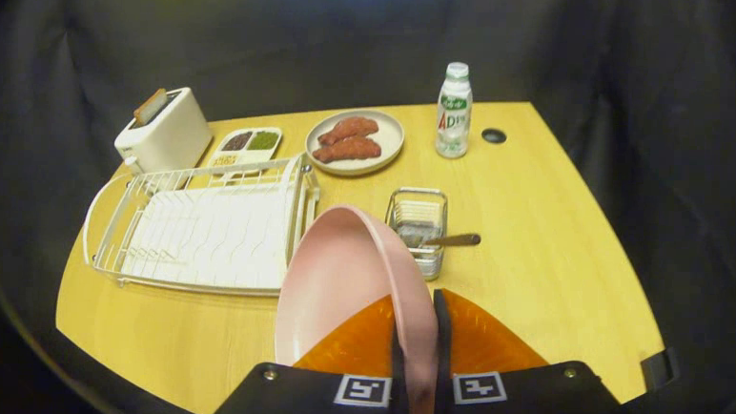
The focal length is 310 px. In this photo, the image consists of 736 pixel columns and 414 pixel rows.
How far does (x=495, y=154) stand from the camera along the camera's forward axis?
570 millimetres

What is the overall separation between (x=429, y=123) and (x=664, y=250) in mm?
681

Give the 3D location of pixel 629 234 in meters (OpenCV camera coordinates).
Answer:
(0.685, 0.112, 0.618)

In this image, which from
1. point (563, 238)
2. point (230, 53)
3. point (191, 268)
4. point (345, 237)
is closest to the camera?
point (345, 237)

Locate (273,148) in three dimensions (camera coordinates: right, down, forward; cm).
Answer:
(-20.3, -13.4, 62.8)

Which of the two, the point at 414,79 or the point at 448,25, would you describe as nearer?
the point at 448,25

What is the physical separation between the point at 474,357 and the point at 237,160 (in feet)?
2.085

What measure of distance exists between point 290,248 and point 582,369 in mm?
361

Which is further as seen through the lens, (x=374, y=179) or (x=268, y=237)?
(x=374, y=179)

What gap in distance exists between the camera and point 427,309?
0.115m

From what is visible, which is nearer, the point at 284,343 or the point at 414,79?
the point at 284,343

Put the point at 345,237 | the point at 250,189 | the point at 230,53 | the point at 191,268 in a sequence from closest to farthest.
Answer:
the point at 345,237, the point at 191,268, the point at 250,189, the point at 230,53

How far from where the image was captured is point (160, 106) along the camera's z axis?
1.779 ft

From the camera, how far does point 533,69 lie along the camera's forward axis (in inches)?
24.50

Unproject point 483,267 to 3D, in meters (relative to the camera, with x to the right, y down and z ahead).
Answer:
(0.155, 0.099, 0.401)

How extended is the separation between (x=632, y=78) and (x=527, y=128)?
1.110 feet

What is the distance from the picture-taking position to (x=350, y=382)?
0.241ft

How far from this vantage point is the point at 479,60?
0.622 metres

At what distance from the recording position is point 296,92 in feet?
2.383

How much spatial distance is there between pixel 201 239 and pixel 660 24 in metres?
1.059

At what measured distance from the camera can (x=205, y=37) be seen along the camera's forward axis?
23.18 inches

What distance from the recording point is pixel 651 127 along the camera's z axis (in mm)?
479

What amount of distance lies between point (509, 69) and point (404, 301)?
74.5cm
